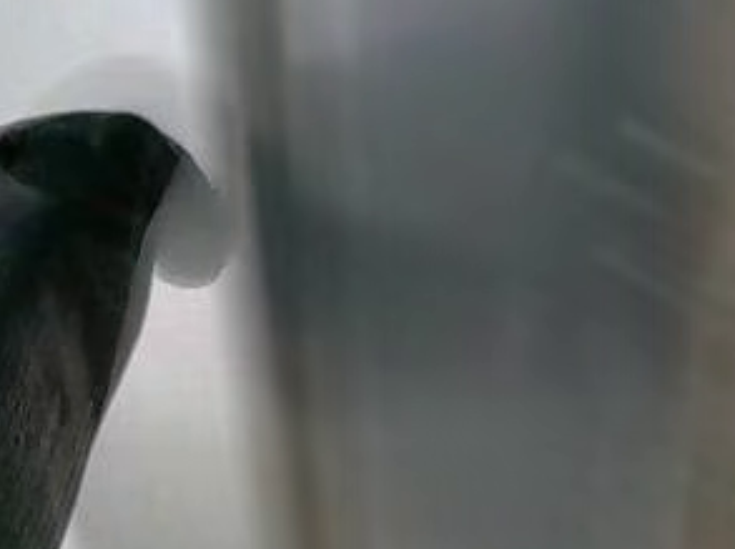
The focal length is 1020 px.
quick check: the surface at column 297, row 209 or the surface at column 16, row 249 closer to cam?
the surface at column 16, row 249
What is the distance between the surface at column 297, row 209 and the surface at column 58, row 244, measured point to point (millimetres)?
~24 millimeters
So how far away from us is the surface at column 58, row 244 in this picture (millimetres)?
~85 millimeters
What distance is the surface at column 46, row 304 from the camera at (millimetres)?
~81 millimeters
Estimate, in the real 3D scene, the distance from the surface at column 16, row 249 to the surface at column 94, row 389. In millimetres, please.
~24 millimeters
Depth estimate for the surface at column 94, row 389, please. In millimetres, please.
~99 millimeters
